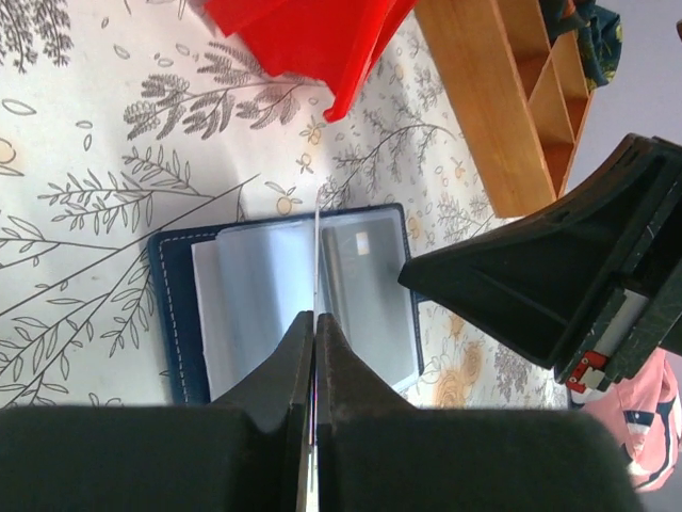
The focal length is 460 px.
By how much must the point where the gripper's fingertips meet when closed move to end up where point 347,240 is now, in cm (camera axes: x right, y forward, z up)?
(1.1, 7.0, 2.8)

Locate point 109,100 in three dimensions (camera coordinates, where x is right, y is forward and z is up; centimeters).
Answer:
(-7.6, 14.7, 5.1)

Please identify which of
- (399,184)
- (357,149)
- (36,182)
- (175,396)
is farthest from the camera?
(399,184)

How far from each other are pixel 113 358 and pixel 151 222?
0.047 m

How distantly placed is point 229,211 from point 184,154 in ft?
0.091

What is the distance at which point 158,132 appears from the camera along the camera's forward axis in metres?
0.160

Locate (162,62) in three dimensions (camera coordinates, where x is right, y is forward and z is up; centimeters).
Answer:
(-6.5, 16.3, 7.0)

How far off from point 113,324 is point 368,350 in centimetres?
12.1

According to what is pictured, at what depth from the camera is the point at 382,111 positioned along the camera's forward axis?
26.8cm

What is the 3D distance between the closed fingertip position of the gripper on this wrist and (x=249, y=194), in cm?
6.9

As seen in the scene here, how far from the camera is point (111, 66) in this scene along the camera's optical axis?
0.148 meters

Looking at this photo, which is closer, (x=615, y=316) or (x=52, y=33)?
(x=52, y=33)

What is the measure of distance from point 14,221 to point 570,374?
0.685 feet

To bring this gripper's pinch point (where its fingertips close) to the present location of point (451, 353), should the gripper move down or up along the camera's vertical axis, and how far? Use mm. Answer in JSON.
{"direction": "down", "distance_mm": 47}

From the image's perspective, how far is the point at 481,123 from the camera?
0.335m

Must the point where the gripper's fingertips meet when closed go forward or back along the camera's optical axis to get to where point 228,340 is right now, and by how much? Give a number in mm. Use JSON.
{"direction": "forward", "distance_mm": 25}

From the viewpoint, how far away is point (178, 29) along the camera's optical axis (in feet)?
0.552

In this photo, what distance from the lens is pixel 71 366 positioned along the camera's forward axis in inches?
5.27

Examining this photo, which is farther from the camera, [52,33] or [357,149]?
[357,149]

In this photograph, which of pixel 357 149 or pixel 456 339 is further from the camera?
pixel 456 339

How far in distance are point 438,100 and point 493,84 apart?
0.121 feet

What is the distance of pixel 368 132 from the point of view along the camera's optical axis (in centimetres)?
25.6

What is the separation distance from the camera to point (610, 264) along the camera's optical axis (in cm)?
18.2

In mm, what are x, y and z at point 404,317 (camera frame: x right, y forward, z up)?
(34, 253, -34)

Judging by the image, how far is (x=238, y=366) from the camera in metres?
0.176

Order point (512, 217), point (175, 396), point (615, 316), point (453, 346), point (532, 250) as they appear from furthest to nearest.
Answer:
point (512, 217)
point (453, 346)
point (532, 250)
point (615, 316)
point (175, 396)

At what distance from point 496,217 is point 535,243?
0.192 m
